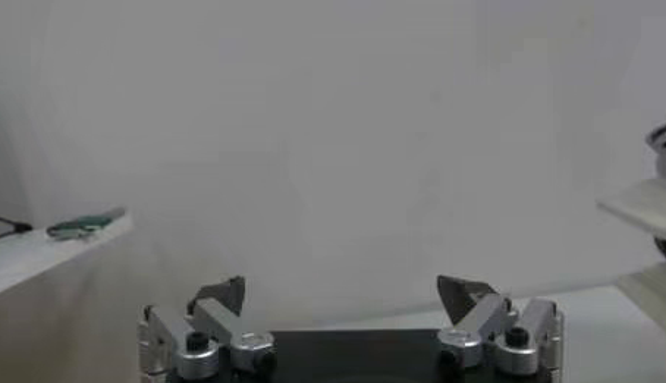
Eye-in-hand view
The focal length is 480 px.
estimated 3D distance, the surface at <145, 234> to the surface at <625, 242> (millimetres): 654
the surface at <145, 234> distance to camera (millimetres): 716
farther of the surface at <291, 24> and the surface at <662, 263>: surface at <291, 24>
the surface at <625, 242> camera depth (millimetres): 612
